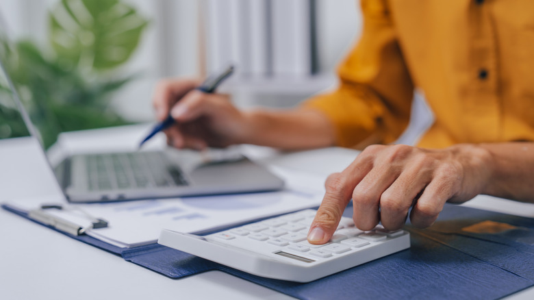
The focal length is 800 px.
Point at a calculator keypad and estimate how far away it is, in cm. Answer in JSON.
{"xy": [297, 237], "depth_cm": 56.7}
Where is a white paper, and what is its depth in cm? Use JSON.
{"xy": [189, 215], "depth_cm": 67.3}
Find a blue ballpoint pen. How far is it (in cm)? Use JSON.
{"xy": [203, 88], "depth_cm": 93.7}
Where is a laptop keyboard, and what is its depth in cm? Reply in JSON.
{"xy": [131, 171], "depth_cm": 82.3}
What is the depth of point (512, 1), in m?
0.854
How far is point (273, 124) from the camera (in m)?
0.991
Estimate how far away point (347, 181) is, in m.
0.598
